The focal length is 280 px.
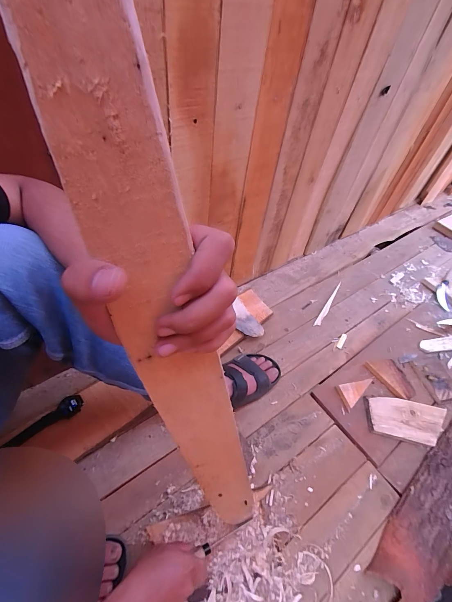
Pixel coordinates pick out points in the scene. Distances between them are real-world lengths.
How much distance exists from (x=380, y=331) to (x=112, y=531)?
79.1 cm

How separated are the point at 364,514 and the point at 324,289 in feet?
1.884

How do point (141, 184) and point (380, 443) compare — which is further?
point (380, 443)

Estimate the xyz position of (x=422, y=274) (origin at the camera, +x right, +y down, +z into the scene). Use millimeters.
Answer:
(692, -93, 990)

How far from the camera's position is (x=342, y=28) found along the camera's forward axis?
19.27 inches

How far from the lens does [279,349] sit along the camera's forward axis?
29.22 inches

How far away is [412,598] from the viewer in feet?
1.427

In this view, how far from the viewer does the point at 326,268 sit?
0.960 meters

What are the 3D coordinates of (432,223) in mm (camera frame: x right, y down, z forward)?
(886, -331, 1208)

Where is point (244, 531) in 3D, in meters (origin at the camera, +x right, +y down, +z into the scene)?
(0.032, 0.407, 0.495)

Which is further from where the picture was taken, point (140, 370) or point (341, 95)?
point (341, 95)

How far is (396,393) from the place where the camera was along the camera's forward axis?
672 millimetres

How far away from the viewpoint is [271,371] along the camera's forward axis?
2.175ft

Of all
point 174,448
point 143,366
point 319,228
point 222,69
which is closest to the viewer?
point 143,366

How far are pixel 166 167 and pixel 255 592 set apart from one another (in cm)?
61.7

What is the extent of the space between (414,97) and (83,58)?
3.111 ft

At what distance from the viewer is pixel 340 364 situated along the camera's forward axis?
0.732 m

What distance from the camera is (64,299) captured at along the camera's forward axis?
0.310 meters

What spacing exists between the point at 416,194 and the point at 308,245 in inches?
27.55

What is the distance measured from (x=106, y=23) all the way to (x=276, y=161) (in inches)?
22.77

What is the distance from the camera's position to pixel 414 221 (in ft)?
4.001

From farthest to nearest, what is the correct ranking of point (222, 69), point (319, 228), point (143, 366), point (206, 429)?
point (319, 228)
point (222, 69)
point (206, 429)
point (143, 366)
